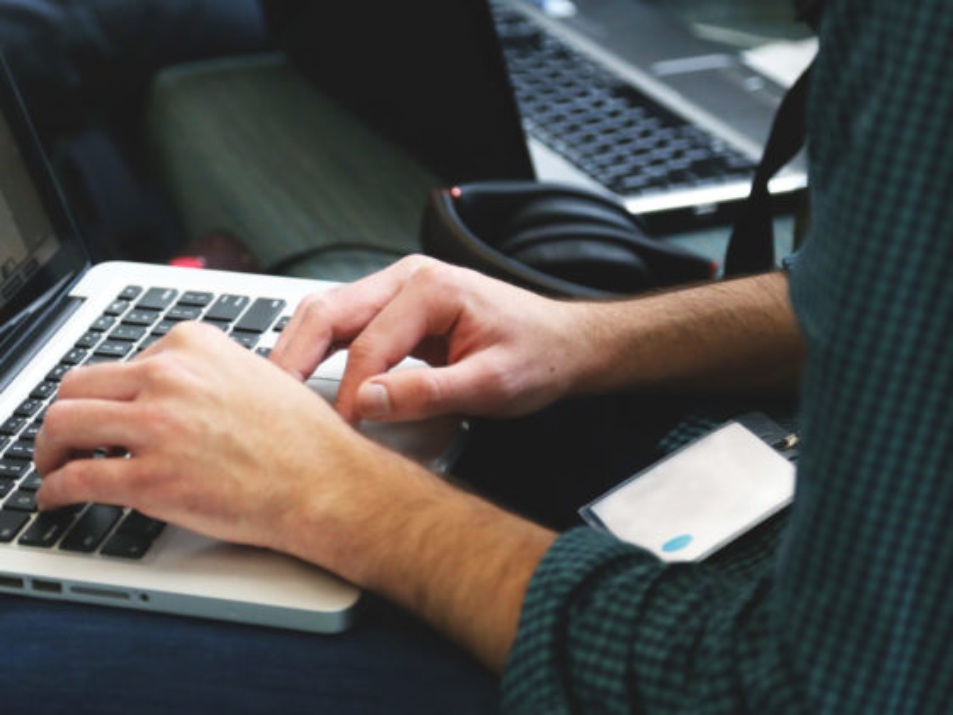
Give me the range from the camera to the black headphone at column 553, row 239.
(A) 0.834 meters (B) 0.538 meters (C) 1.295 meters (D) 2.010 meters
(C) 1.295 meters

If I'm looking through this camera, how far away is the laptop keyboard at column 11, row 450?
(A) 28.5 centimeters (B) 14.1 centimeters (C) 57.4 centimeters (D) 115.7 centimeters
(D) 115.7 centimeters

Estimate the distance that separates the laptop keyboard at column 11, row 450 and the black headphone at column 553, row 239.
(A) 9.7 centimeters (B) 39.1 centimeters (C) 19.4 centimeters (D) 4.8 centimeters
(B) 39.1 centimeters

